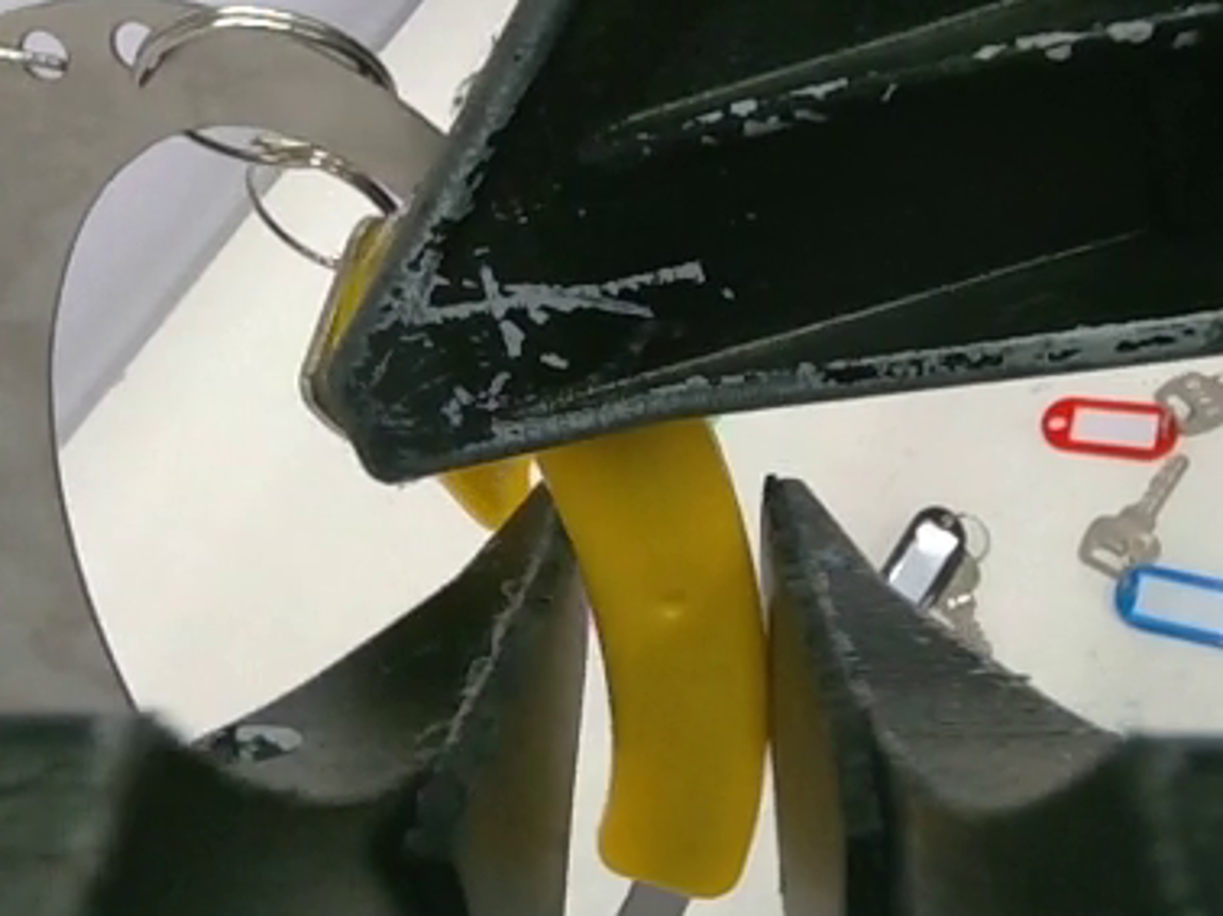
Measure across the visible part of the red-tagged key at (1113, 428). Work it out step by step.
True size ≈ 4.7 cm
Opposite edges: (1043, 424), (1175, 433)
Size in the image = √((1175 − 1043)² + (433 − 424)²) = 132 px
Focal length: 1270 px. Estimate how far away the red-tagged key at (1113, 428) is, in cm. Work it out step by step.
Depth = focal length × true size / size in the image = 1270 × 4.7 / 132 = 45.2 cm
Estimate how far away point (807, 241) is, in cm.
10.3
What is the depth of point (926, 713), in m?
0.080
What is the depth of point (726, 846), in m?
0.135
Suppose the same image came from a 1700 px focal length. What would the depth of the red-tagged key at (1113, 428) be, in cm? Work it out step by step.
Depth = focal length × true size / size in the image = 1700 × 4.7 / 132 = 60.5 cm
